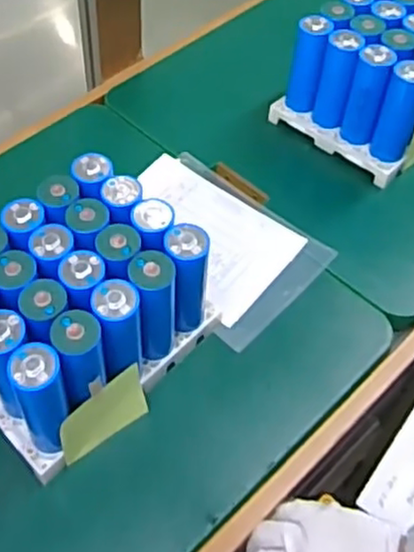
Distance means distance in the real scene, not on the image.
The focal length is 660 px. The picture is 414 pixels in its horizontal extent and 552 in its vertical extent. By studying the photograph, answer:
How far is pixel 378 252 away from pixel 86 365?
39.4cm

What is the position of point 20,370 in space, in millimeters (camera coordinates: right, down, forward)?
(-142, 71, 503)

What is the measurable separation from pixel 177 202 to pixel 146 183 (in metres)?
0.049

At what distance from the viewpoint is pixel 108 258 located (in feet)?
1.863

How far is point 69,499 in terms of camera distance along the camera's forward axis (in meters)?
0.641

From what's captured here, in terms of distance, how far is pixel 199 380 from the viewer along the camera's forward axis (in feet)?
2.309

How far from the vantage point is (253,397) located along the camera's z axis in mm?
675

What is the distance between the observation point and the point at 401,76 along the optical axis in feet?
2.419

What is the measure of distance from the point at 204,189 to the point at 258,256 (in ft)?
0.395

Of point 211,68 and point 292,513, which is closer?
point 292,513

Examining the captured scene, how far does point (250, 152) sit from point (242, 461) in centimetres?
39.7

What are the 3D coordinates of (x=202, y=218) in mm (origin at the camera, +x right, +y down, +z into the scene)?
(-7, -70, 792)

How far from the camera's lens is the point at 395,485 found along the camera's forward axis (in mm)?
672

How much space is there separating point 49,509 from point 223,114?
540mm

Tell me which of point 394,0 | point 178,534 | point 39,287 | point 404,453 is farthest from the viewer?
point 394,0

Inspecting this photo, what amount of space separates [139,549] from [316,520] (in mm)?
149

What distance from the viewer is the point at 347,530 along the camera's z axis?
577 millimetres

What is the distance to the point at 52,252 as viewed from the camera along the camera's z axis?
1.866 ft

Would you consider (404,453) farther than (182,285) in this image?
Yes

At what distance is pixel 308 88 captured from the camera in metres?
0.833

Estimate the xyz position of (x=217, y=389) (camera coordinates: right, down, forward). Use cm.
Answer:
(0.7, 10.9, 69.1)

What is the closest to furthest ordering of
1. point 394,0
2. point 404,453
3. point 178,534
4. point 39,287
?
1. point 39,287
2. point 178,534
3. point 404,453
4. point 394,0

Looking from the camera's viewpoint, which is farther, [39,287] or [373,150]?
[373,150]
